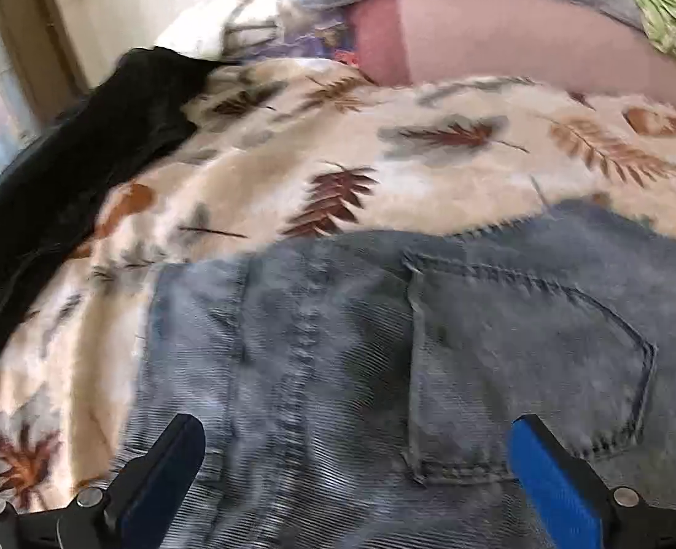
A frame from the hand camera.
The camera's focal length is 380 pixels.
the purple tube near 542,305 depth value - No purple tube in view
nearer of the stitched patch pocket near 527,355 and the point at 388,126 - The stitched patch pocket near 527,355
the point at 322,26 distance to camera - 600 mm
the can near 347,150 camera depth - No can in this image
